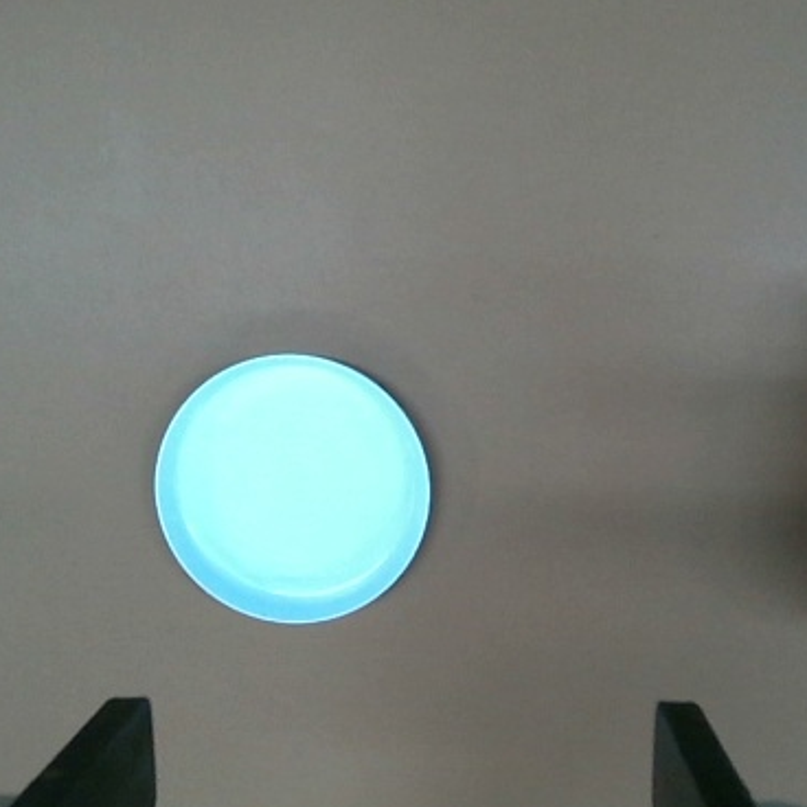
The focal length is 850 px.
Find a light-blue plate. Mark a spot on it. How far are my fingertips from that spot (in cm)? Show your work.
Where the fingertips would meet: at (403, 749), depth ≈ 16.4 cm
Light-blue plate: at (290, 461), depth ≈ 58.7 cm
Ahead = object depth − fingertip depth = 58.7 − 16.4 = 42.3 cm
Right of the fingertips ≈ -10.4 cm
Down from the fingertips ≈ -3.9 cm
Straight-line distance = √(ahead² + right² + down²) = √(42.3² + (-10.4)² + (-3.9)²) = 43.7 cm
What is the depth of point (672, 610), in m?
0.607
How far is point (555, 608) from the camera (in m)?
0.607
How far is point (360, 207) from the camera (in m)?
0.567
